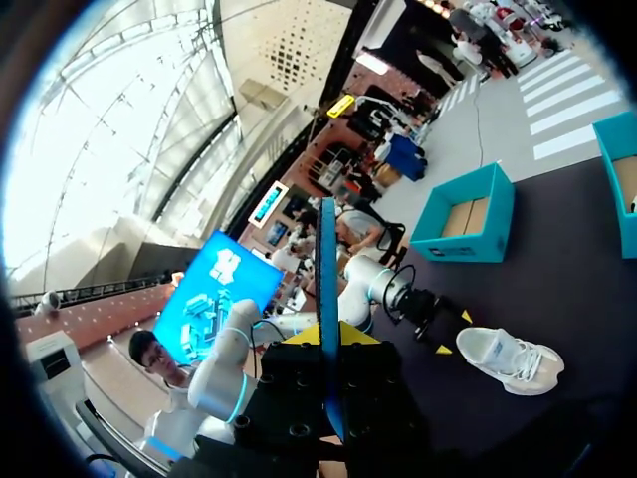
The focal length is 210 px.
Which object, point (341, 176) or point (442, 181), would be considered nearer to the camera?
point (442, 181)

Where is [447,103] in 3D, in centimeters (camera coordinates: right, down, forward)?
(310.2, -383.2, 406.3)

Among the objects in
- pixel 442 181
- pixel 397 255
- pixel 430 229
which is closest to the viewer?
pixel 430 229

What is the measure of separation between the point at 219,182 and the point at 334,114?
410.4cm

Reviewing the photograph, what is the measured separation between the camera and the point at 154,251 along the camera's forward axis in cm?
405.4

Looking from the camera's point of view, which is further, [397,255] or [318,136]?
[318,136]

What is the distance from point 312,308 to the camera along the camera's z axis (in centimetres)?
270.6

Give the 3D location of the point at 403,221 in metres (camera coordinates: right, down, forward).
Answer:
(1.116, -0.369, 3.148)

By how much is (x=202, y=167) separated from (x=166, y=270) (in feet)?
10.537

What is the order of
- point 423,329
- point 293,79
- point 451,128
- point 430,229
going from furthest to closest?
point 293,79 > point 451,128 > point 430,229 > point 423,329

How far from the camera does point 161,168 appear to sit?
3743 mm

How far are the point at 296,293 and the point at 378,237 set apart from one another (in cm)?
185.6

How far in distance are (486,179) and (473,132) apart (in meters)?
2.816

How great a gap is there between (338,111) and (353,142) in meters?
1.316

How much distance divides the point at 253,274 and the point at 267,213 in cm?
570.7

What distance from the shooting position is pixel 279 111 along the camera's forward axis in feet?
18.174

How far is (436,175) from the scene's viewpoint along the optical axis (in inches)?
113.40

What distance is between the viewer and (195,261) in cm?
128.8

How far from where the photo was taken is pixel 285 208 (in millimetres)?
6846

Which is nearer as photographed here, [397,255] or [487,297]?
[487,297]

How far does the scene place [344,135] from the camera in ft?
20.618

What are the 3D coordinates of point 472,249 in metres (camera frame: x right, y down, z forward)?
(0.415, 0.013, 0.524)

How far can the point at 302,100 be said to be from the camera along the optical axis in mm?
5632
